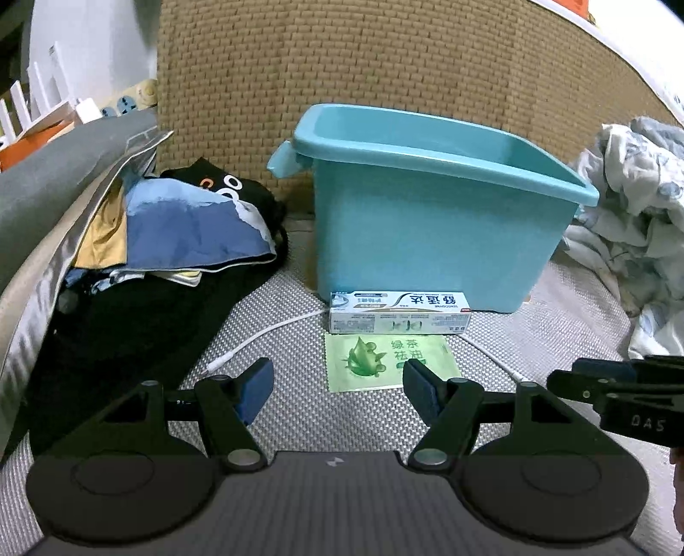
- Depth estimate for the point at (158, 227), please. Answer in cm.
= 26.0
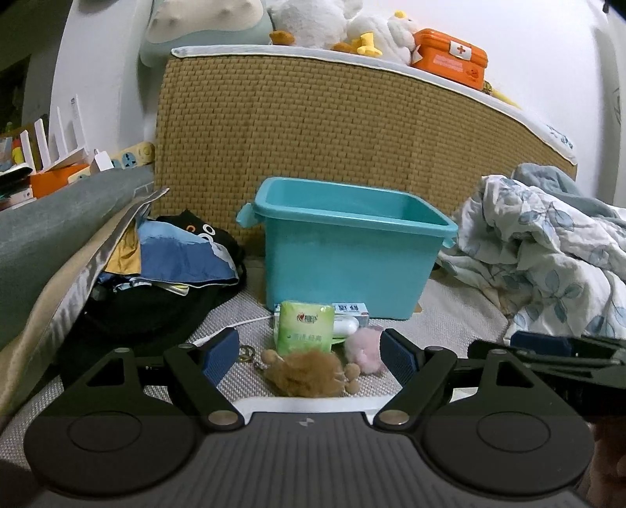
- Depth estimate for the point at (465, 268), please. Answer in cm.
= 48.9
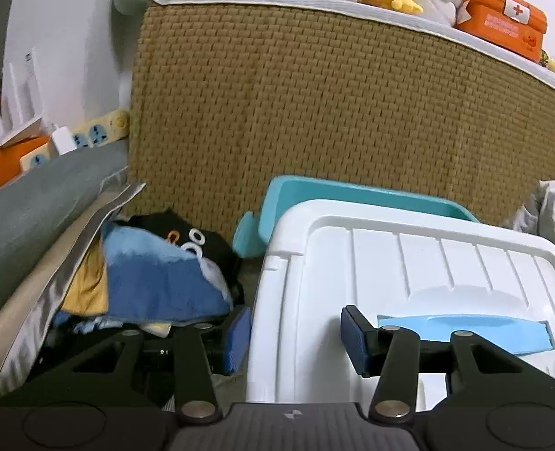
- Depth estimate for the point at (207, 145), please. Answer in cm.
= 49.5
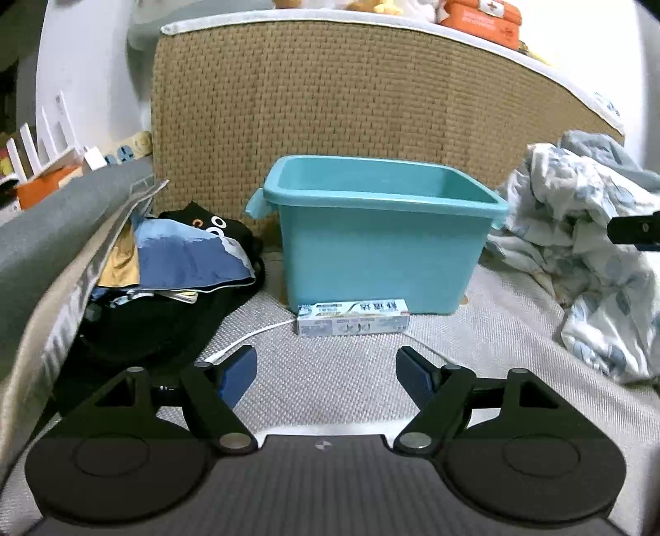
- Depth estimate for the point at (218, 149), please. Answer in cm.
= 47.7
